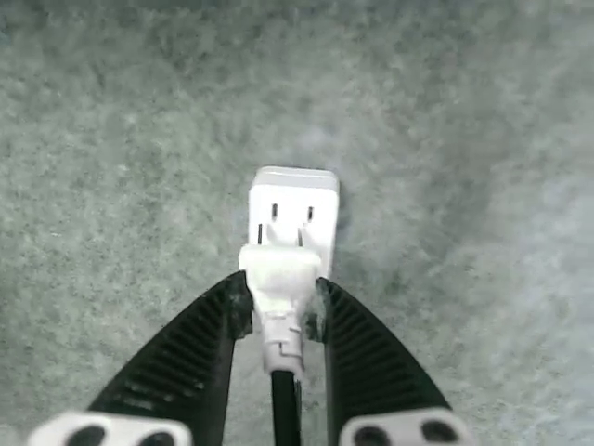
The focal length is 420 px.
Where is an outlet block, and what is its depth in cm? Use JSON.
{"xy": [294, 196], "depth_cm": 13.8}
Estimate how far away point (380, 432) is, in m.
0.07
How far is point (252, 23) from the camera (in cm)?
13.9
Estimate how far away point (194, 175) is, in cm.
16.3
